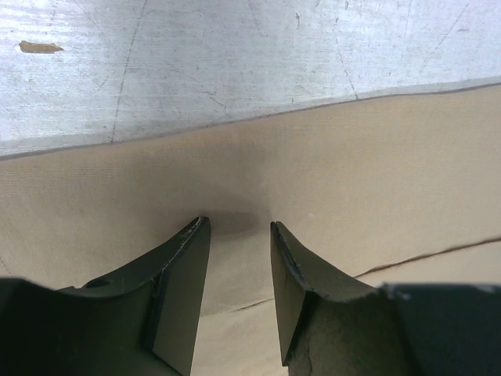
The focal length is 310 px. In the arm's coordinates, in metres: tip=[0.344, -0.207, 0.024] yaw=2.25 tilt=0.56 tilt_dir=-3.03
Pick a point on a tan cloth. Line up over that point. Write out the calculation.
Tan cloth: pixel (352, 172)
Spot straight below the gripper: (234, 219)
Error right in the image ≈ 0.065 m
Error up in the image ≈ 0.018 m
Image right, in the arm's axes = (cos(yaw), sin(yaw)) = (cos(2.25), sin(2.25)) = (-0.628, 0.778)
Image up, in the arm's axes = (-sin(yaw), cos(yaw)) = (-0.778, -0.628)
Move = error right * image right + error up * image up = 0.065 * (-0.628, 0.778) + 0.018 * (-0.778, -0.628) = (-0.055, 0.039) m
Target = tip + move = (0.344, -0.207) + (-0.055, 0.039) = (0.289, -0.168) m
Length of the move = sqrt((-0.055)^2 + 0.039^2) = 0.067 m
Lined up to begin with (within 0.02 m)? 0.067 >= 0.02, so no
